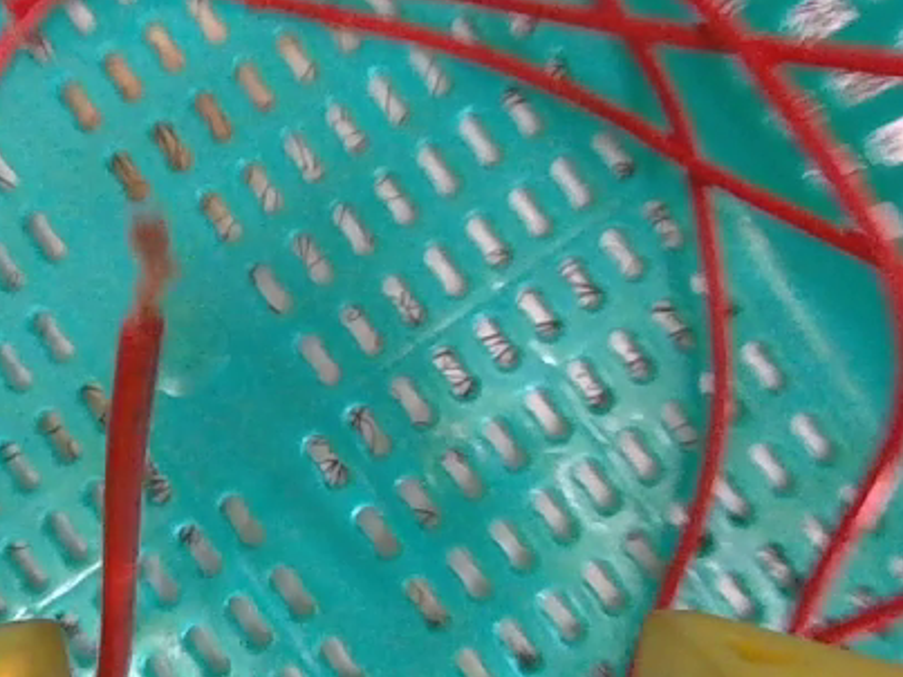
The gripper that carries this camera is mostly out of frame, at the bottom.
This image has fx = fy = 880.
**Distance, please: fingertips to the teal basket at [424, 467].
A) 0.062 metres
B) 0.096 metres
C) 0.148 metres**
A

